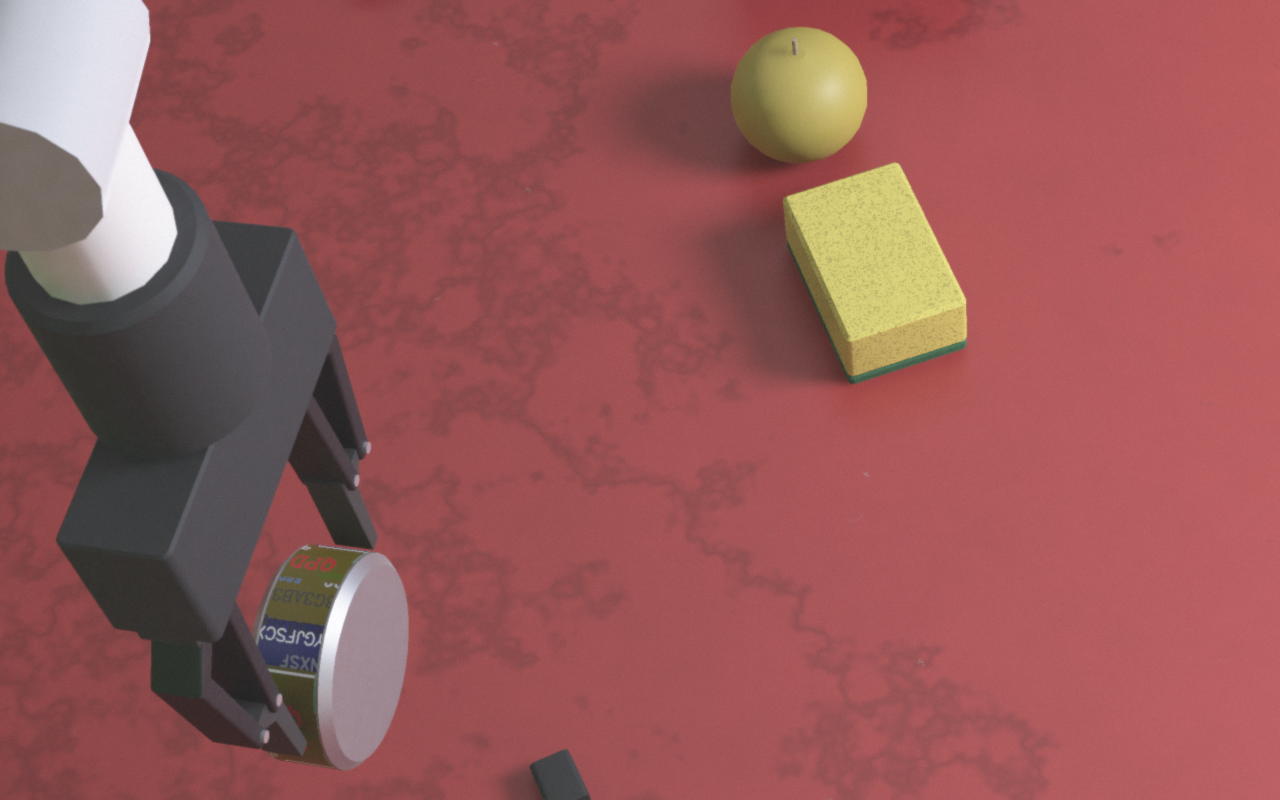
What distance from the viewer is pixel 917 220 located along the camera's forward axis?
128.4 cm

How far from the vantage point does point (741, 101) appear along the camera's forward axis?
1328 mm

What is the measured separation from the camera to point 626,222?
1.350 meters

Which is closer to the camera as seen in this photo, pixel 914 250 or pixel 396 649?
pixel 396 649

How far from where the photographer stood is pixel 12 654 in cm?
124.5

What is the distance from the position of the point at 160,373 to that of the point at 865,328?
47.7cm

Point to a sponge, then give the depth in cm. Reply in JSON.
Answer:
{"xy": [875, 273], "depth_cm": 126.9}

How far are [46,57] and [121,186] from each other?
0.183ft

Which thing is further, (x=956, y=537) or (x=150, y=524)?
(x=956, y=537)

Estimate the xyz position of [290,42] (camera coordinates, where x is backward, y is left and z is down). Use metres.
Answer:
(-1.441, 0.185, -0.189)

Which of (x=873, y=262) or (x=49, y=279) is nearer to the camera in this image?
(x=49, y=279)

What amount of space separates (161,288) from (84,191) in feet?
0.224

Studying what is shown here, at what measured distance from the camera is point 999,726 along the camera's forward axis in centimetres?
117.4

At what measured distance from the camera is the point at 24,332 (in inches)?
53.14

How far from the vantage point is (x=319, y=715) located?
3.346 feet

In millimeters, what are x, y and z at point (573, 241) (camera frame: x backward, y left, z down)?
(-1346, 33, -78)

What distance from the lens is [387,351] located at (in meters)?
1.320

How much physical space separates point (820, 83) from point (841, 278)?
10.5cm
